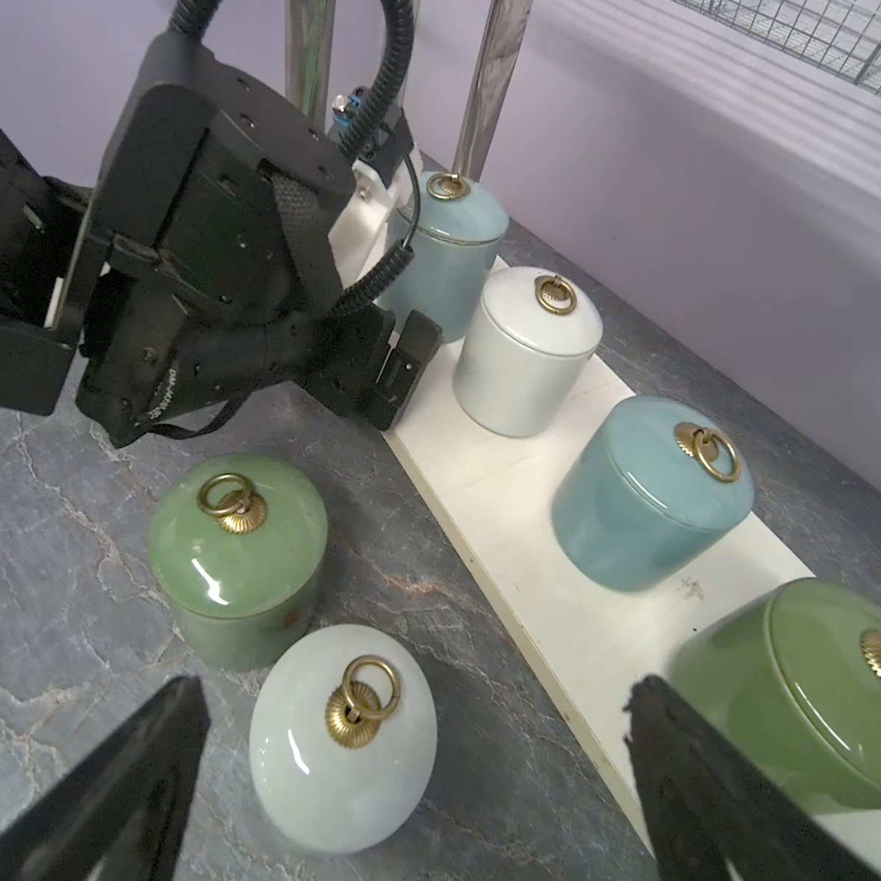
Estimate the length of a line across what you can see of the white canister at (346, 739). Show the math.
Actual size ~ 7.4 cm
Edge pixels: (249, 739), (437, 739)
Apparent size = 437 - 249 = 188 px
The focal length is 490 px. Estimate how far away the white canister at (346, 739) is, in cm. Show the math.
Depth = focal length * actual size / apparent size = 490 * 7.4 / 188 = 19.3 cm
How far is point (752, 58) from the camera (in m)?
0.45
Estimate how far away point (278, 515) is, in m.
0.23
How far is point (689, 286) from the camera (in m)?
0.55
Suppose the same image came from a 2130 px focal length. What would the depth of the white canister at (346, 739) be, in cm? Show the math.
Depth = focal length * actual size / apparent size = 2130 * 7.4 / 188 = 83.8 cm
